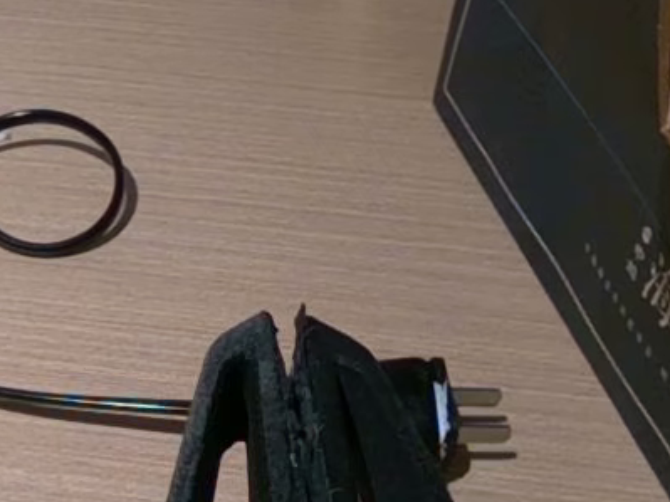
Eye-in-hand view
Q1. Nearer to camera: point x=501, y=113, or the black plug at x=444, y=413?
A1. the black plug at x=444, y=413

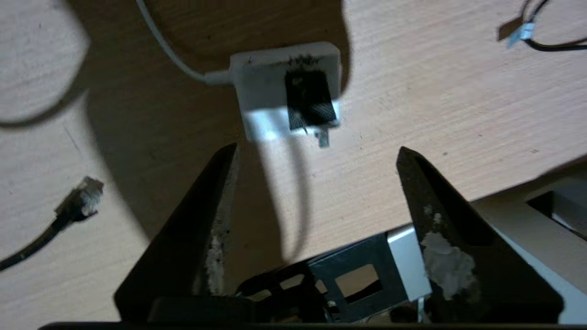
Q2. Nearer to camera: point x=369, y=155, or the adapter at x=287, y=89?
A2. the adapter at x=287, y=89

